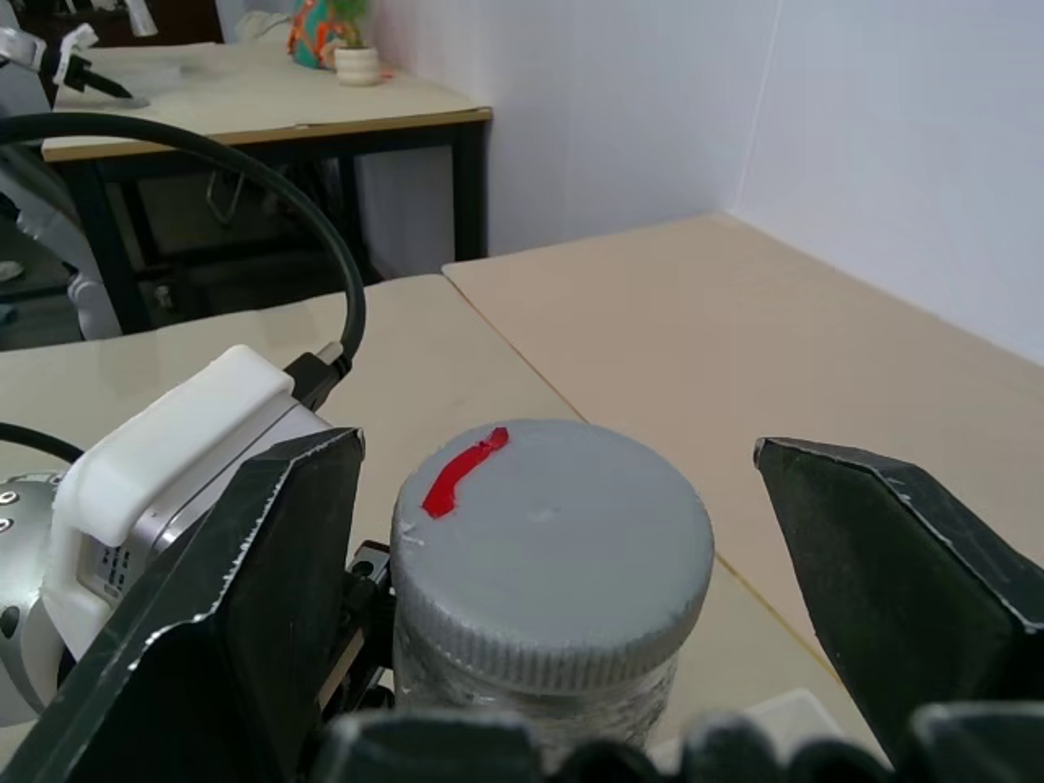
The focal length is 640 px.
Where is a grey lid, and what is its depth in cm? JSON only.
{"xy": [560, 583], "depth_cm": 7.4}
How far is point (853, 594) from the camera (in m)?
0.077
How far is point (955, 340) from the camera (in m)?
0.587
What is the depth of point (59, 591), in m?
0.118
